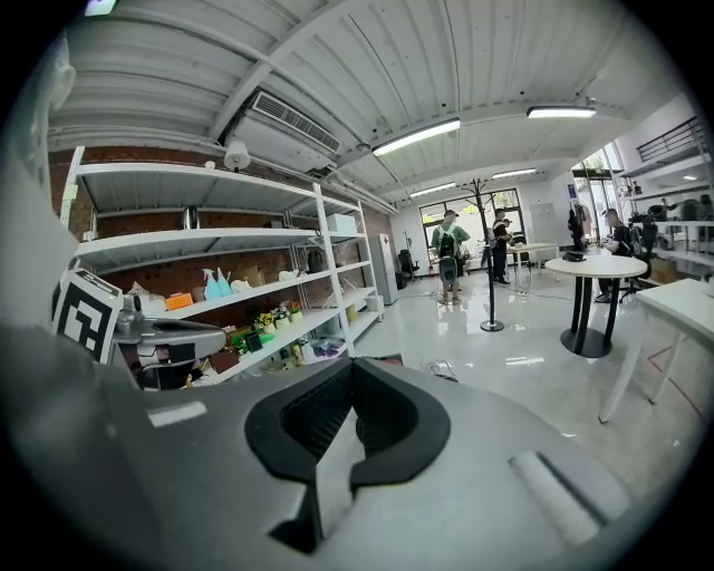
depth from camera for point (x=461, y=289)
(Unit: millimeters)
3339 millimeters or so.
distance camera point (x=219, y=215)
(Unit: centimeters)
Roughly 126.2 centimeters from the viewpoint.
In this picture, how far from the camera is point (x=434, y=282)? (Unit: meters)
The depth is 4.520 meters.
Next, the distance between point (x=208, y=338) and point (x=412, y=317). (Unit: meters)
2.620 meters or so.
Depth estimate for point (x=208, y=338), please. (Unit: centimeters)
Around 14.3 centimeters.
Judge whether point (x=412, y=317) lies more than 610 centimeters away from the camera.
no
